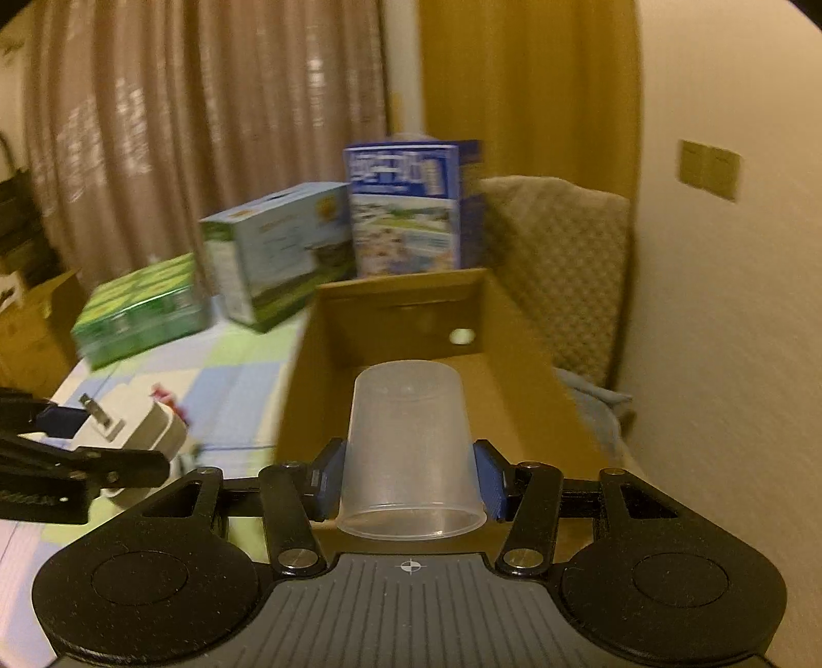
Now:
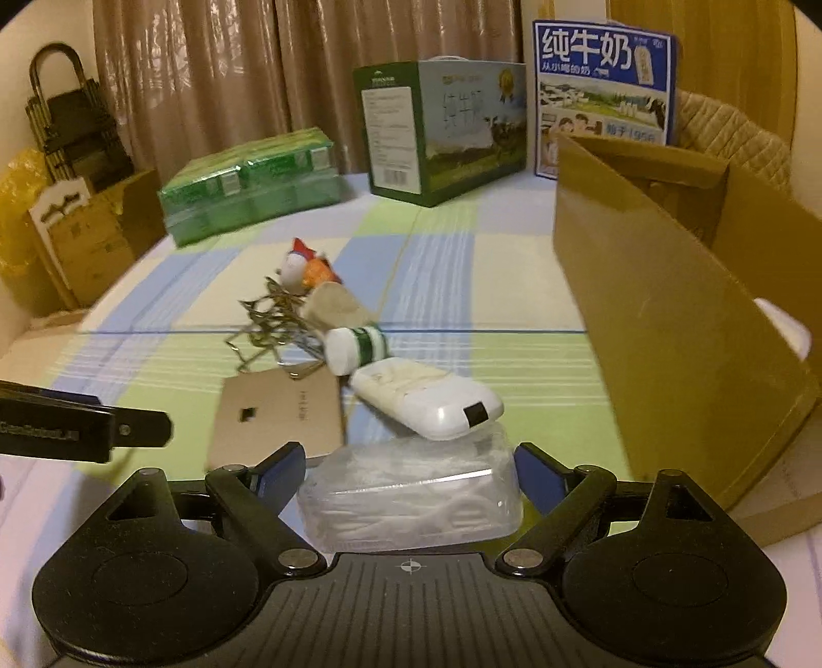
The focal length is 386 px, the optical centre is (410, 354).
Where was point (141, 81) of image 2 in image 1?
[62, 175]
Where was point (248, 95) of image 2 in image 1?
[154, 194]
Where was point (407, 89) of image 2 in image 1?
[232, 243]
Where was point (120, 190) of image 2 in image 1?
[48, 292]
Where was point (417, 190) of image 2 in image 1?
[250, 322]
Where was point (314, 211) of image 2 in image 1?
[183, 340]
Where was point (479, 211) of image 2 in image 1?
[296, 335]
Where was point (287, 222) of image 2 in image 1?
[162, 352]
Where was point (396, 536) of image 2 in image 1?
hidden
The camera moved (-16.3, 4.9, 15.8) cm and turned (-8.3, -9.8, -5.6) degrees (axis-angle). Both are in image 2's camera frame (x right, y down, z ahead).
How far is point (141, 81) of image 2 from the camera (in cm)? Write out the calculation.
In image 1: (62, 175)
Lens distortion: too large to triangulate
Estimated depth: about 108.2 cm
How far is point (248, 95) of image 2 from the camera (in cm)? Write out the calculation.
In image 1: (154, 194)
Lens distortion: too large to triangulate
Estimated depth: about 119.0 cm
